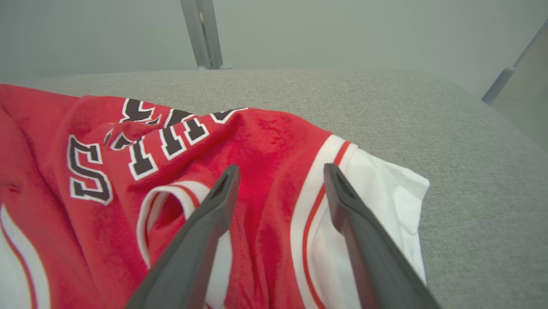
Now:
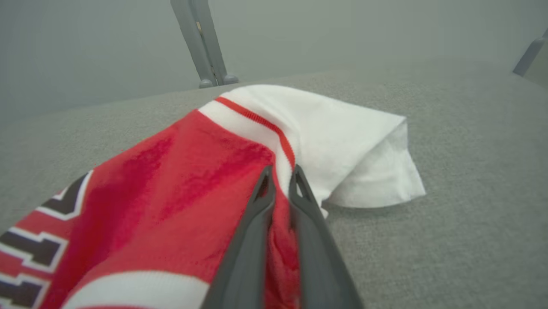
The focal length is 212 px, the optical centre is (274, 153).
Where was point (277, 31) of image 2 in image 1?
[273, 34]
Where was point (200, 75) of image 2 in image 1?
[197, 62]
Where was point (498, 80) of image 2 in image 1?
[435, 95]
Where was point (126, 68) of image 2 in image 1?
[128, 46]
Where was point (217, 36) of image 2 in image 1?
[217, 29]
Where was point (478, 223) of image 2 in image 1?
hidden
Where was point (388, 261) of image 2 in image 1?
hidden
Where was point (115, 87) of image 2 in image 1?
[114, 62]
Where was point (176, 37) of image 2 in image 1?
[179, 24]
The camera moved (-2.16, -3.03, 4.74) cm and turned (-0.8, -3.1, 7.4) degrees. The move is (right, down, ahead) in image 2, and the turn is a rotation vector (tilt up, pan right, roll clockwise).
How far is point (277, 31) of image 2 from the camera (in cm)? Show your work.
Same point in image 1: (273, 34)
Lens distortion: small
Corrected for the turn = (273, 34) rotated by (0.8, 3.1, -7.4) degrees = (269, 31)
Shift in x = 269 - 277 = -8 px, too small to triangulate
Estimated depth ~ 51.2 cm
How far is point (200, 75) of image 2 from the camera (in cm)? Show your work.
Same point in image 1: (197, 62)
Lens distortion: small
Corrected for the turn = (197, 62) rotated by (0.8, 3.1, -7.4) degrees = (198, 70)
Shift in y = 70 - 75 = -5 px, too small to triangulate
Estimated depth ~ 56.0 cm
